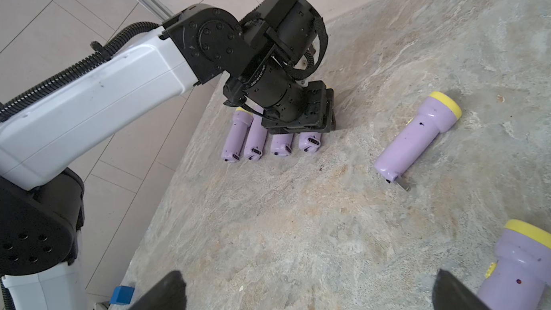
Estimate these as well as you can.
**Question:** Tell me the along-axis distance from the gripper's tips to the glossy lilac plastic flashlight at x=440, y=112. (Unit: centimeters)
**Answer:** 24.2 cm

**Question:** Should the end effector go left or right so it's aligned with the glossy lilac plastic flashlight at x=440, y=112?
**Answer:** Right

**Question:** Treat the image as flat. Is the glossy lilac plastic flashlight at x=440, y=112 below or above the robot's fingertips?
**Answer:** Above

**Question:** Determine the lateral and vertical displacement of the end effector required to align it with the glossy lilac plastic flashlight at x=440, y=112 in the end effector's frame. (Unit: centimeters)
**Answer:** 16.5 cm right; 4.2 cm down

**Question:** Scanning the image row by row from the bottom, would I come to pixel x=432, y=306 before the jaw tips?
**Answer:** Yes

